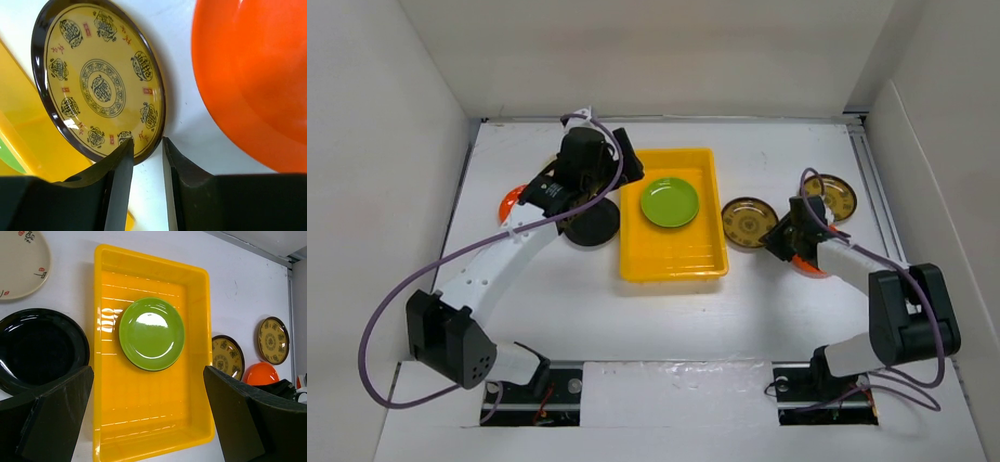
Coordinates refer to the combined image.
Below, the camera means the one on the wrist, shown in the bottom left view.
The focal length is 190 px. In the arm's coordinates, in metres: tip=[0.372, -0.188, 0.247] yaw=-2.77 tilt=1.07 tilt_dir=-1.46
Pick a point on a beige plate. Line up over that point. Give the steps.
Beige plate: at (19, 265)
Going straight down, the gripper lands at: (103, 371)
Error right in the picture: about -0.138 m
Error up in the picture: about 0.177 m
Picture right, in the arm's axes = (cos(yaw), sin(yaw)) = (cos(-2.77), sin(-2.77)) = (-0.932, -0.363)
Picture up, in the arm's axes = (-sin(yaw), cos(yaw)) = (0.363, -0.932)
Move = error right * picture right + error up * picture up = -0.138 * (-0.932, -0.363) + 0.177 * (0.363, -0.932) = (0.193, -0.115) m
Goal = tip + move = (0.372, -0.188) + (0.193, -0.115) = (0.565, -0.303) m
Length of the move = sqrt(0.193^2 + (-0.115)^2) = 0.225 m
Lined up before moving (within 0.02 m)? 0.225 >= 0.02, so no
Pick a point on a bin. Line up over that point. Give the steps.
Bin: at (144, 423)
Going straight down, the gripper lands at: (103, 371)
Error right in the picture: about 0.094 m
Error up in the picture: about -0.109 m
Picture right, in the arm's axes = (cos(yaw), sin(yaw)) = (cos(-2.77), sin(-2.77)) = (-0.932, -0.363)
Picture up, in the arm's axes = (-sin(yaw), cos(yaw)) = (0.363, -0.932)
Move = error right * picture right + error up * picture up = 0.094 * (-0.932, -0.363) + (-0.109) * (0.363, -0.932) = (-0.127, 0.067) m
Goal = tip + move = (0.372, -0.188) + (-0.127, 0.067) = (0.245, -0.121) m
Length of the move = sqrt((-0.127)^2 + 0.067^2) = 0.144 m
Lined up before moving (within 0.02 m)? 0.144 >= 0.02, so no
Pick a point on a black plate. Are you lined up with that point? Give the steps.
Black plate: at (41, 351)
Going straight down, the gripper lands at: (103, 371)
Error right in the picture: about -0.098 m
Error up in the picture: about 0.033 m
Picture right, in the arm's axes = (cos(yaw), sin(yaw)) = (cos(-2.77), sin(-2.77)) = (-0.932, -0.363)
Picture up, in the arm's axes = (-sin(yaw), cos(yaw)) = (0.363, -0.932)
Move = error right * picture right + error up * picture up = -0.098 * (-0.932, -0.363) + 0.033 * (0.363, -0.932) = (0.103, 0.005) m
Goal = tip + move = (0.372, -0.188) + (0.103, 0.005) = (0.475, -0.183) m
Length of the move = sqrt(0.103^2 + 0.005^2) = 0.103 m
Lined up (within 0.02 m)? 0.103 >= 0.02, so no
